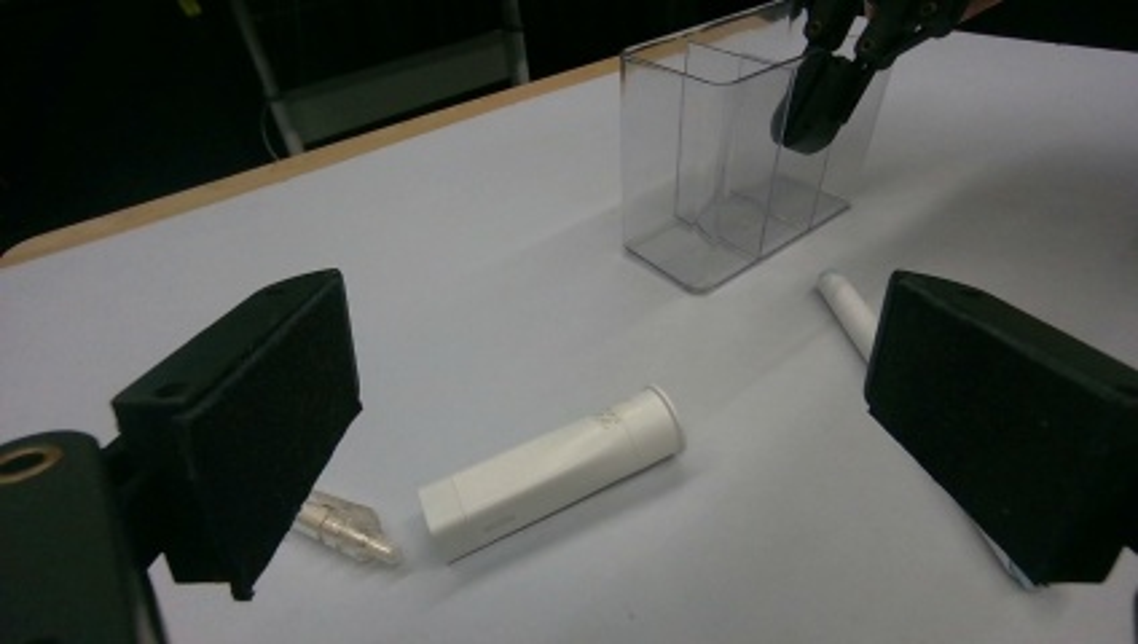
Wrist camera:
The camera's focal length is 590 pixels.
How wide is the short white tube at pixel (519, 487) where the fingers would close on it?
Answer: 2.4 centimetres
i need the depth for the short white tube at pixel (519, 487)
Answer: 18.6 centimetres
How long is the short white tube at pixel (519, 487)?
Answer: 8.7 centimetres
